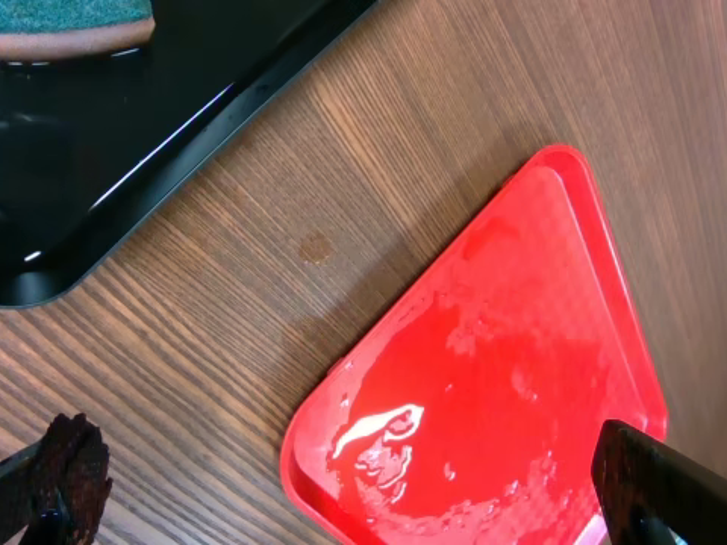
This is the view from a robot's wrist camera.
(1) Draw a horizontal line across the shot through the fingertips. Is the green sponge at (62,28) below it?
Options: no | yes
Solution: no
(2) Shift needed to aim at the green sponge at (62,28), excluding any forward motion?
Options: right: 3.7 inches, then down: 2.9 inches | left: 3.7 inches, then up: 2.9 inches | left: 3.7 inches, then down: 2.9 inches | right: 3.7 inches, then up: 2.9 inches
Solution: left: 3.7 inches, then up: 2.9 inches
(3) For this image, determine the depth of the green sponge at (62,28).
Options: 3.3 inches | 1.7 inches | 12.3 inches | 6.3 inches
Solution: 6.3 inches
